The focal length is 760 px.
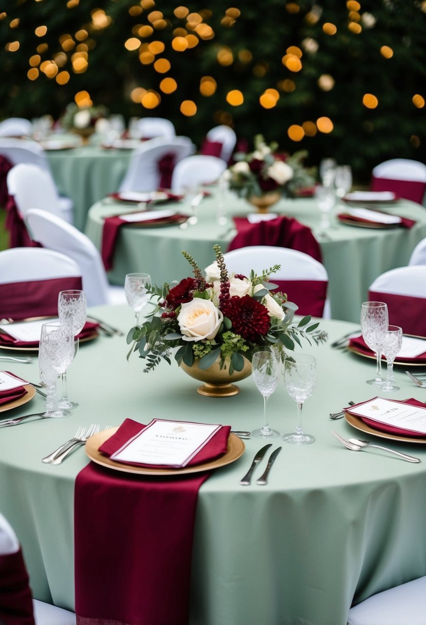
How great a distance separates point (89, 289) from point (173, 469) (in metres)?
2.29

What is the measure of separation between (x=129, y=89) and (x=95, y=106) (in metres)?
0.55

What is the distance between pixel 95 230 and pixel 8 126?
571 centimetres

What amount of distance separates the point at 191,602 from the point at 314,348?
1002mm

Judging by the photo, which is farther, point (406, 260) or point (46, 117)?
point (46, 117)

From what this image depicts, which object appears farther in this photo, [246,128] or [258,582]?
[246,128]

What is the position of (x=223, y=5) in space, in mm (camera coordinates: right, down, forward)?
(130, -3867, 9562)

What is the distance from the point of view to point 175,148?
6828mm

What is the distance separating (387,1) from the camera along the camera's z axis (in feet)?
29.9

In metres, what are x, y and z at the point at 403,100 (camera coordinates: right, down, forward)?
(2.41, -2.69, 9.62)

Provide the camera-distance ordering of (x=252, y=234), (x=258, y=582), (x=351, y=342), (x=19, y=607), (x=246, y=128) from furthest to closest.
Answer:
(x=246, y=128) → (x=252, y=234) → (x=351, y=342) → (x=258, y=582) → (x=19, y=607)

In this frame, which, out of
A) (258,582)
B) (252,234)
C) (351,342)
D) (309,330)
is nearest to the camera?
(258,582)

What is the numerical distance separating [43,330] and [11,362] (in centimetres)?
54

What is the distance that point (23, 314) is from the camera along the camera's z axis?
2.69m

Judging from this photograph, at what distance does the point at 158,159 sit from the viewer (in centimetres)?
684

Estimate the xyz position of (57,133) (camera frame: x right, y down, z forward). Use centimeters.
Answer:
(-184, -212, 898)

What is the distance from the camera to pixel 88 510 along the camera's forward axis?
1484 mm

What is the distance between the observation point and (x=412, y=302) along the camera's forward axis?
8.19ft

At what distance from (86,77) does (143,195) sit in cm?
644

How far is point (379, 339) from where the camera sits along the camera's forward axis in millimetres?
1954

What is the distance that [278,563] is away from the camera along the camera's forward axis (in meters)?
1.50

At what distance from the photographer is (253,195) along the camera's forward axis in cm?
416
